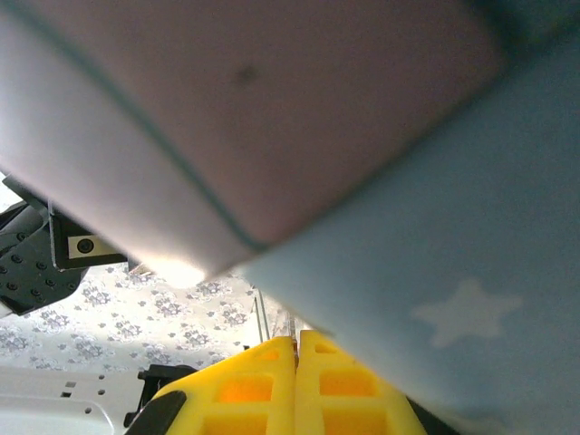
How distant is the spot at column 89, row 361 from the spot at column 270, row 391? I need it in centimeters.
~75.8 cm
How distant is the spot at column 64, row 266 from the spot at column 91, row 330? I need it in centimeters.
~62.2 cm
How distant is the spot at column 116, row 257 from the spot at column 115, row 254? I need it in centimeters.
~0.2 cm
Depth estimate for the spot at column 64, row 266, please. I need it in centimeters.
~14.1 cm
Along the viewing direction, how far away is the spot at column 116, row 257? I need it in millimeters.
~151 mm
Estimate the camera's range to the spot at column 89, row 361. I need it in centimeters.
~67.4 cm
